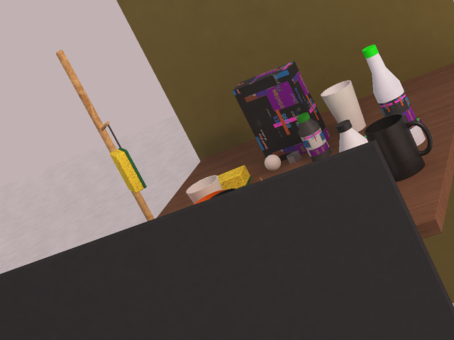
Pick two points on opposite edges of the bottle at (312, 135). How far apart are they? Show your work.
True span ~ 5.0 cm
Endpoints: (302, 141), (321, 131)
Span in pixels = sqrt((321 - 302)**2 + (141 - 131)**2) = 21 px
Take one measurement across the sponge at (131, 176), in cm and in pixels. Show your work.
True span ~ 9.1 cm
Endpoints: (117, 150), (139, 191)
Span in pixels = sqrt((139 - 117)**2 + (191 - 150)**2) = 47 px
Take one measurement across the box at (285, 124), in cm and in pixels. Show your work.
True span ~ 21.8 cm
Endpoints: (262, 74), (300, 154)
Span in pixels = sqrt((300 - 262)**2 + (154 - 74)**2) = 89 px
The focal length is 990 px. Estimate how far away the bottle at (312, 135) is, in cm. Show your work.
Distance = focal length * true span / span in pixels = 990 * 5.0 / 21 = 235.7 cm
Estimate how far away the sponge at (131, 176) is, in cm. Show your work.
Distance = focal length * true span / span in pixels = 990 * 9.1 / 47 = 191.7 cm
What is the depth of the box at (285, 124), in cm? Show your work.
Distance = focal length * true span / span in pixels = 990 * 21.8 / 89 = 242.5 cm
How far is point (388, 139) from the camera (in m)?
1.922
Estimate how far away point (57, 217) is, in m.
6.070
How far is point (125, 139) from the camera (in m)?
7.338
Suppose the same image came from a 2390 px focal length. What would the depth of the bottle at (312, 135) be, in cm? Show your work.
Distance = focal length * true span / span in pixels = 2390 * 5.0 / 21 = 569.0 cm
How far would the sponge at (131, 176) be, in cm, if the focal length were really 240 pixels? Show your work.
Distance = focal length * true span / span in pixels = 240 * 9.1 / 47 = 46.5 cm
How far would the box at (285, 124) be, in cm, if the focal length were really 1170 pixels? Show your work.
Distance = focal length * true span / span in pixels = 1170 * 21.8 / 89 = 286.6 cm
